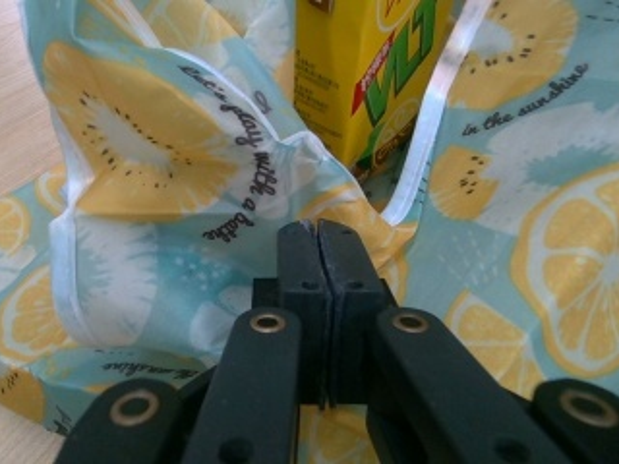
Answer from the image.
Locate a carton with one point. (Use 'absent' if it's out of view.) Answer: (x=354, y=66)
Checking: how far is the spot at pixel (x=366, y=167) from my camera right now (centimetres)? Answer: 19.5 centimetres
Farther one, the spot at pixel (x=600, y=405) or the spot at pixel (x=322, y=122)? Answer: The spot at pixel (x=322, y=122)
